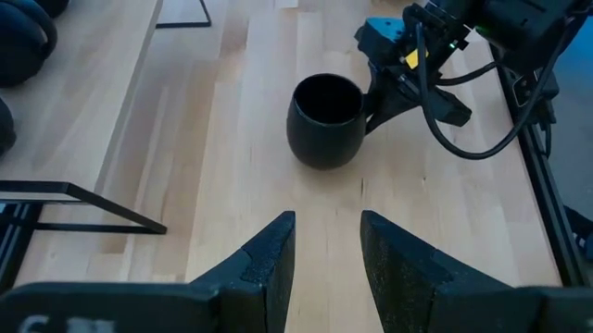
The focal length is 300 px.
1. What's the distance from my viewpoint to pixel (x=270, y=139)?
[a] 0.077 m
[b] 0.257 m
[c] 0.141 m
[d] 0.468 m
[d]
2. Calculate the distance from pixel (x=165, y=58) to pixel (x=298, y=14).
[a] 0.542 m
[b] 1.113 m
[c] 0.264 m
[c]
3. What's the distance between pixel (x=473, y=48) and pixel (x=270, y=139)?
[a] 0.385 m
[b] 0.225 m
[a]
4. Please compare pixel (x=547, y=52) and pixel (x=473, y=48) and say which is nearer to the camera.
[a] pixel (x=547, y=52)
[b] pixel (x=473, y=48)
[a]
